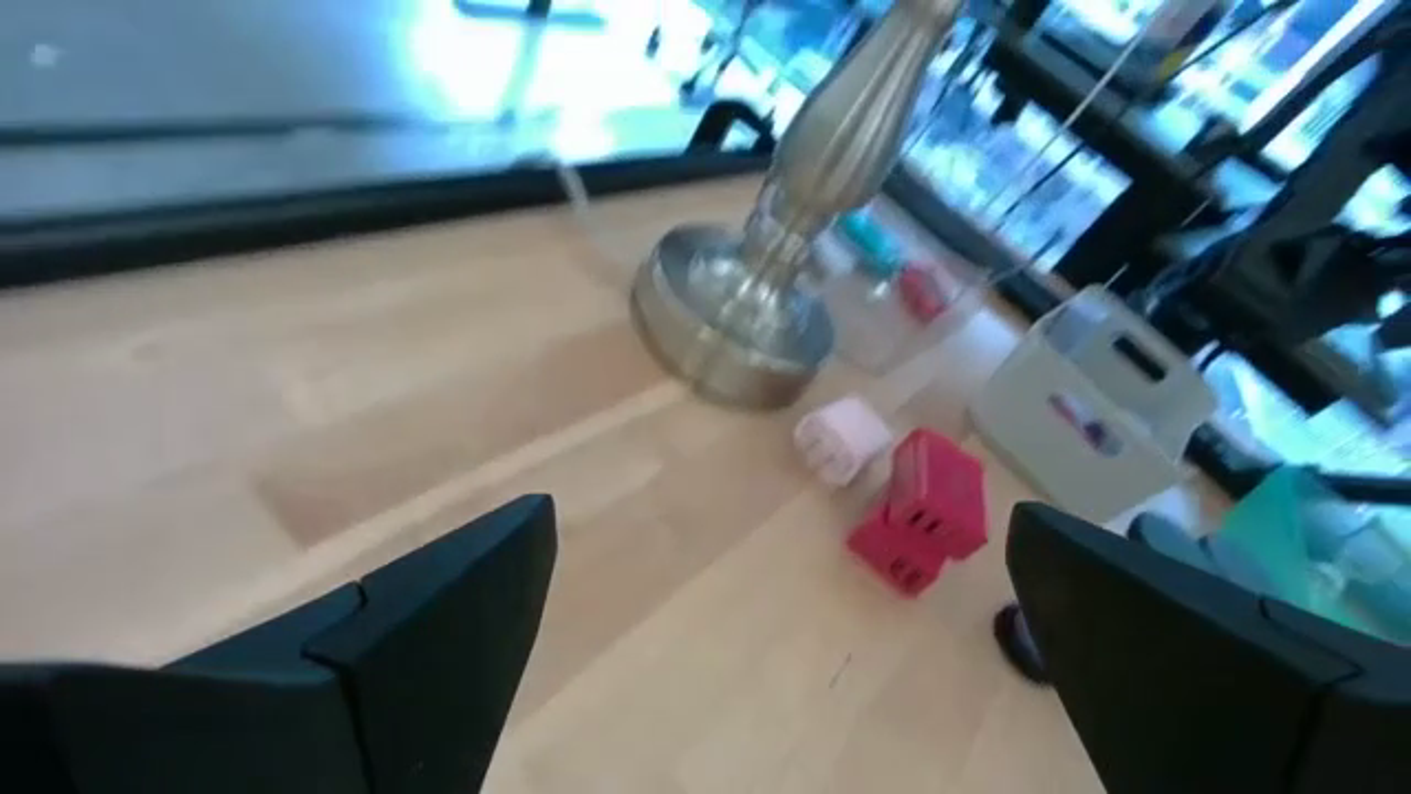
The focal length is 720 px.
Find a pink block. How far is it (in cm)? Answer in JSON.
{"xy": [838, 442], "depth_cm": 39.8}
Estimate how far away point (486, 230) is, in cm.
41.9
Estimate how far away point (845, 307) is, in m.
0.548
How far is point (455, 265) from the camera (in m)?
0.387
